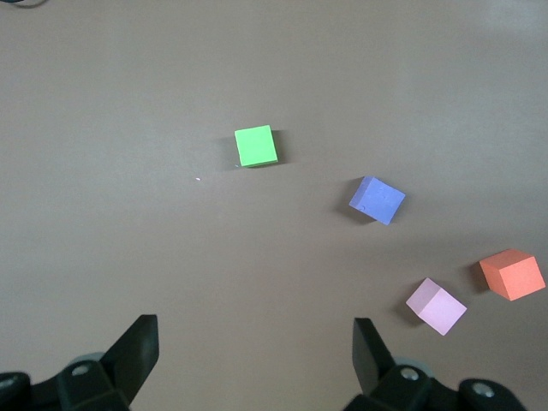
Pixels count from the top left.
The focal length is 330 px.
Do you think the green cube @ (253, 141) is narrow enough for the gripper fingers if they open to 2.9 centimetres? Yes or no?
no
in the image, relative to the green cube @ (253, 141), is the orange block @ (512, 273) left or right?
right
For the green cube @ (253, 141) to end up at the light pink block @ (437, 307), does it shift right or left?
right
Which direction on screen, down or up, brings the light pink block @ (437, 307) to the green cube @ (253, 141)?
up
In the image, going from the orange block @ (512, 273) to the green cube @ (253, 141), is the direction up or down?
up
